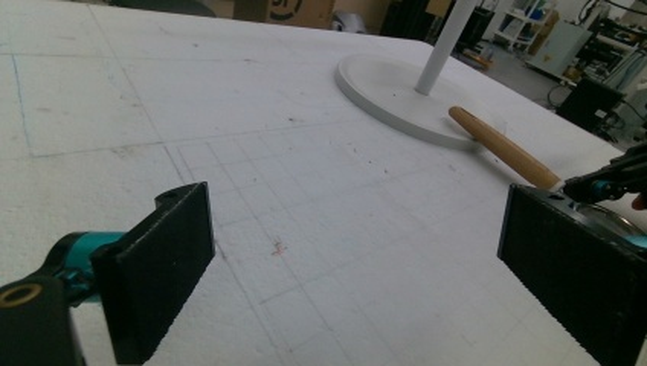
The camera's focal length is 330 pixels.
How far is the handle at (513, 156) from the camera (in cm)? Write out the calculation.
True span ≈ 12.3 cm
Edges: (450, 108), (556, 188)
Apparent span = √((556 − 450)² + (188 − 108)²) = 133 px
Distance = focal length × true span / apparent span = 330 × 12.3 / 133 = 30.5 cm
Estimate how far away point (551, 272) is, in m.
0.074
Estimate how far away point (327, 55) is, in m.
0.451
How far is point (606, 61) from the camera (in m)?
3.646
